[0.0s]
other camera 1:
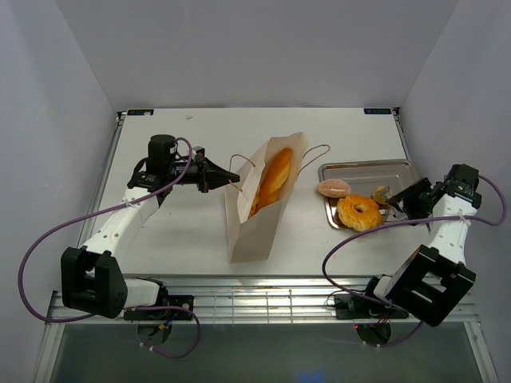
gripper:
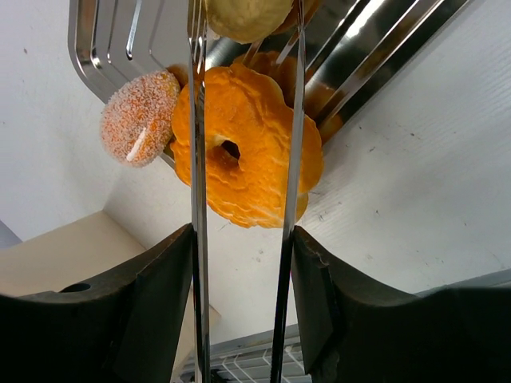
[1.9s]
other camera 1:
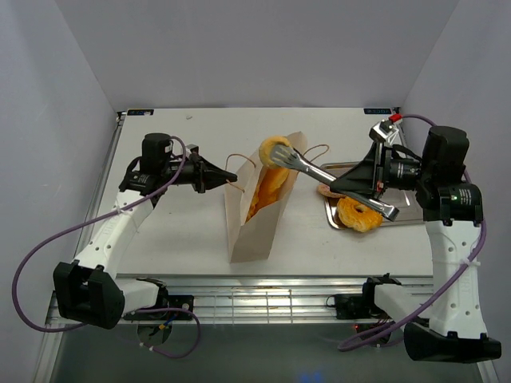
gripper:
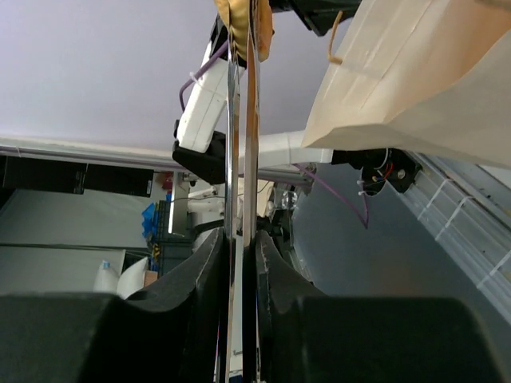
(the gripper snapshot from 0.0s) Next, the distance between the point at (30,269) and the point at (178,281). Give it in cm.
about 34.5 centimetres
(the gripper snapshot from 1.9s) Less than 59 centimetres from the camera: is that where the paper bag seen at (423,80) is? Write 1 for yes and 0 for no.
1
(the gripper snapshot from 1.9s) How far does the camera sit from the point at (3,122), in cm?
about 80.5 centimetres
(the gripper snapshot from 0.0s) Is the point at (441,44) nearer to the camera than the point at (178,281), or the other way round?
the point at (178,281)
